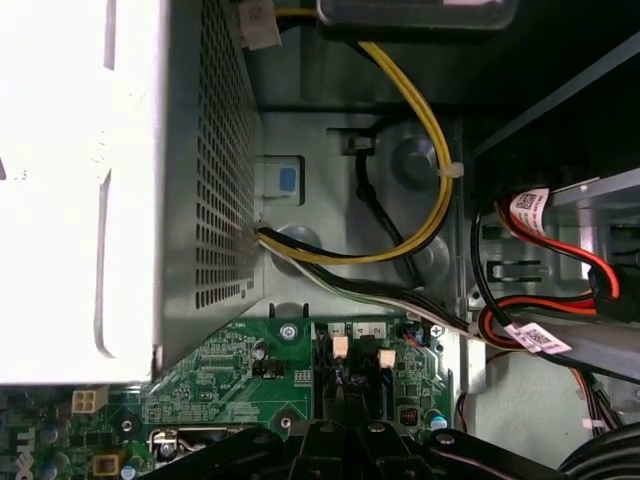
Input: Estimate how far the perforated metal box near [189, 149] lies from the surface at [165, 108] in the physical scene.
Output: Approximately 0.012 m
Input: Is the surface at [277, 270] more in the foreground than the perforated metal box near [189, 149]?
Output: No
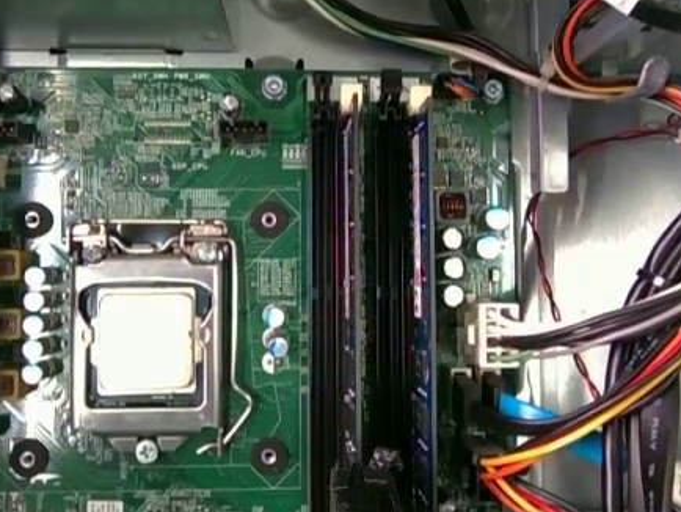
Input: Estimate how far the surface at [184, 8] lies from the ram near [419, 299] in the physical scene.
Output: Approximately 0.108 m
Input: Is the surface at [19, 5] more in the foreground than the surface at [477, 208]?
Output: Yes
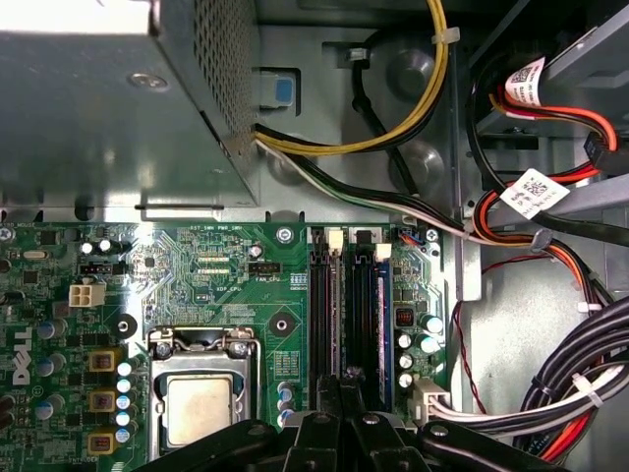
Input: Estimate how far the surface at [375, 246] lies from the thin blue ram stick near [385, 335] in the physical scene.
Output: Approximately 0.040 m
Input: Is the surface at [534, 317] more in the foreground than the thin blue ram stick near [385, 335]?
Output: No
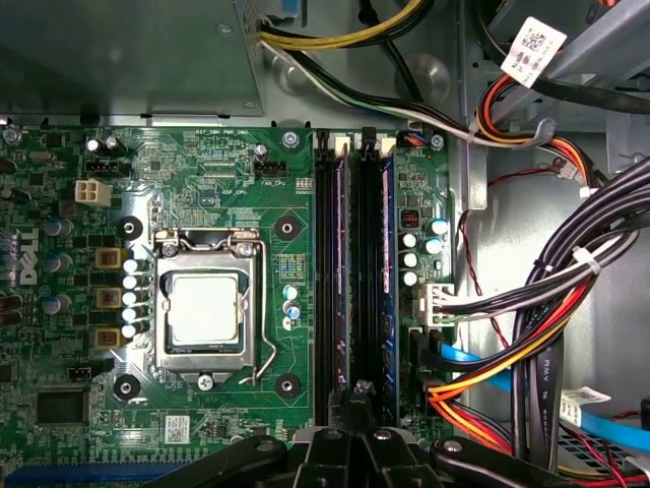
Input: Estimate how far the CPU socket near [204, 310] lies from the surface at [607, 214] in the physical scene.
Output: Approximately 0.168 m
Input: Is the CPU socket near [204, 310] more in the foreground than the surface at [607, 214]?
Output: No
